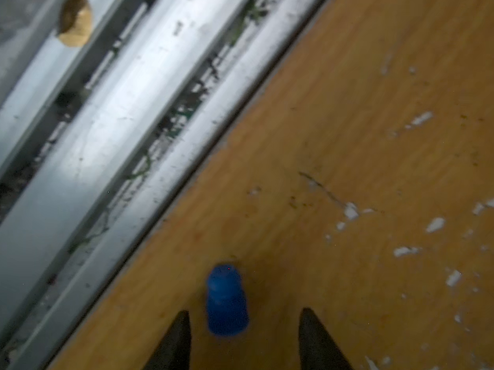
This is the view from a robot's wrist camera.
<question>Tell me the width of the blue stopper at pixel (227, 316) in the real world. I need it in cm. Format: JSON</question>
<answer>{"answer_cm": 1.5}</answer>
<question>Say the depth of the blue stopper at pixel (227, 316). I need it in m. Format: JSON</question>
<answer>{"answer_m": 0.103}</answer>
